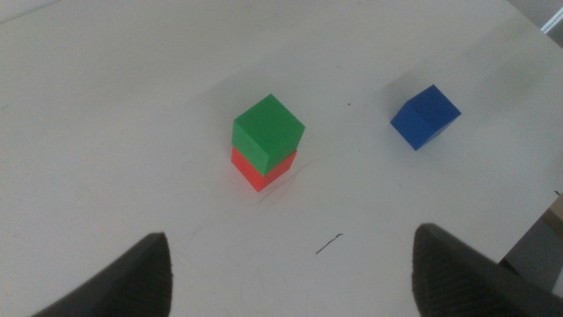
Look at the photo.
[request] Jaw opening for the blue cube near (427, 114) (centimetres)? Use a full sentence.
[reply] The blue cube near (427, 114) is approximately 7.0 centimetres in width.
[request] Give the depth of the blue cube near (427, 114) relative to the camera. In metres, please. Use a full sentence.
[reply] Seen from the camera, the blue cube near (427, 114) lies at a depth of 0.478 metres.
